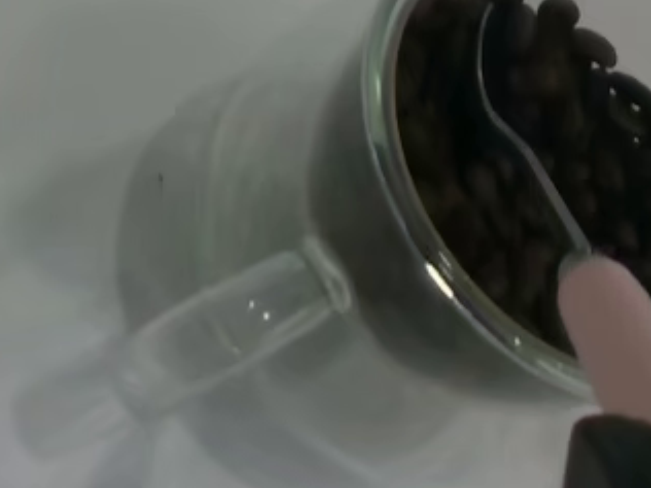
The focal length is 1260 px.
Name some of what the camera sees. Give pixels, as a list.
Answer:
- pink spoon (639, 334)

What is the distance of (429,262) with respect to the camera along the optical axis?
7.74 inches

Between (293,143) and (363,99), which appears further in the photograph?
(293,143)

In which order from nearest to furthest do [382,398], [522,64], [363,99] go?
[363,99], [522,64], [382,398]

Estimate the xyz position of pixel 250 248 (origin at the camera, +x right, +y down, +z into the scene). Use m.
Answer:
(-0.016, 0.001, 0.273)

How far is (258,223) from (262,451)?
5.0 centimetres

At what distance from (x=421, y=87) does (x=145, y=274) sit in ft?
0.254

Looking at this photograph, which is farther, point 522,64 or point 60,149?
point 60,149

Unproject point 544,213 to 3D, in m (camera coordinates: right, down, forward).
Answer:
(0.036, -0.005, 0.213)

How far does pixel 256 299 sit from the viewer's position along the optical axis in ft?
0.850

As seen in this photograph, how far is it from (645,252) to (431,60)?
0.050 metres

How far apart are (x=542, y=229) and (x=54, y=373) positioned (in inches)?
3.86

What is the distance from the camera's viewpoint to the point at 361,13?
1.030 ft

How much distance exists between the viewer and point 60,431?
0.240 meters

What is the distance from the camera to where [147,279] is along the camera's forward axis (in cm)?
26.0

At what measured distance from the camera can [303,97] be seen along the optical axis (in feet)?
0.965

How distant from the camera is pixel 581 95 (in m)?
0.231

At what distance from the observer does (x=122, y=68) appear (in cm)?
27.5
